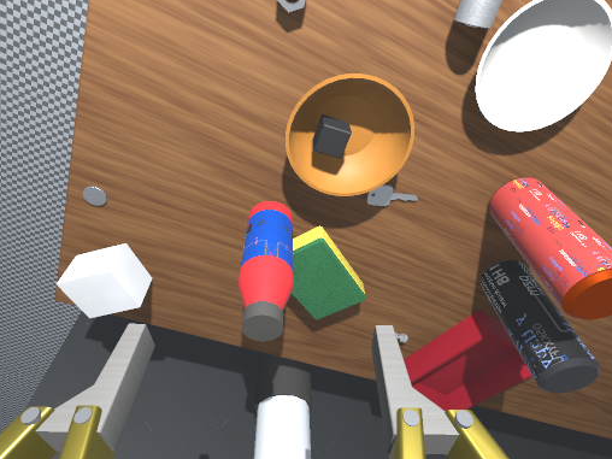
As the crow flies, the bowl at (369, 141) to the block at (331, 136) is 4.7 centimetres.
Given the bottle at (266, 270) and the sponge at (323, 275), the farther one from the lens is the sponge.
From the lens, the point at (301, 213) is about 37.1 centimetres away.
The z-distance from the camera to the bowl at (369, 141) is 32.2 centimetres.
